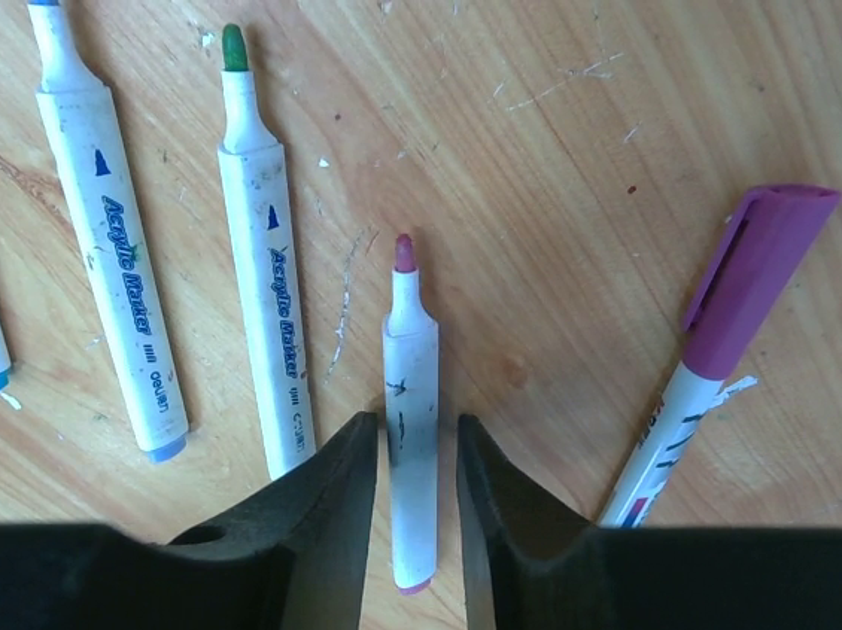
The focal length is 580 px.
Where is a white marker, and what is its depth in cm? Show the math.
Location: (252, 157)
Endpoints: (234, 254), (292, 246)
Size in the image = √((292 − 234)² + (254 − 246)²) = 59 px
Actual size ≈ 1.2 cm
Depth = focal length × actual size ÷ size in the image = 580 × 1.2 ÷ 59 = 11.8 cm
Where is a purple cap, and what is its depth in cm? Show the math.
Location: (775, 224)
Endpoints: (686, 365), (800, 185)
Size in the image = √((800 − 686)² + (365 − 185)²) = 213 px
Actual size ≈ 4.1 cm
Depth = focal length × actual size ÷ size in the image = 580 × 4.1 ÷ 213 = 11.2 cm
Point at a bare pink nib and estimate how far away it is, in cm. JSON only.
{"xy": [404, 245], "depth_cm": 12.0}
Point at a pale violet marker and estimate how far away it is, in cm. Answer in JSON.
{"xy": [76, 105], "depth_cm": 10.6}
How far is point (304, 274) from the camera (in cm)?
13.1
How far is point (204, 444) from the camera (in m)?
0.164
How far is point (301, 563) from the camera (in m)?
0.070
